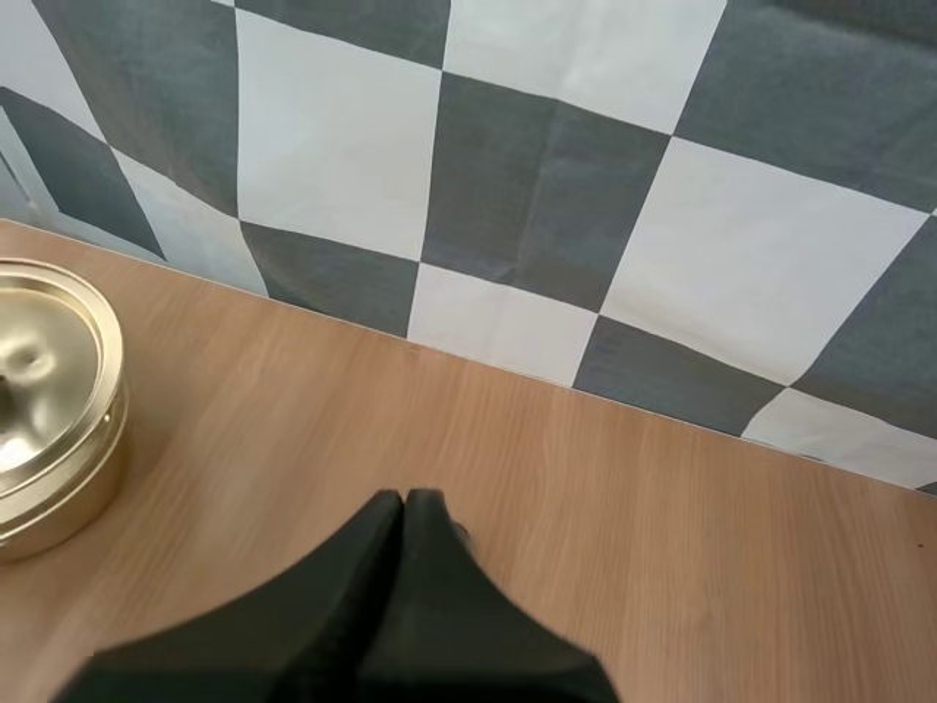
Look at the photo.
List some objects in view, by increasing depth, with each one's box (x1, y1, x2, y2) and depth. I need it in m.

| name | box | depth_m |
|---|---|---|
| gold metal pot | [0, 259, 127, 562] | 0.353 |
| checkered cloth | [0, 0, 937, 488] | 0.376 |

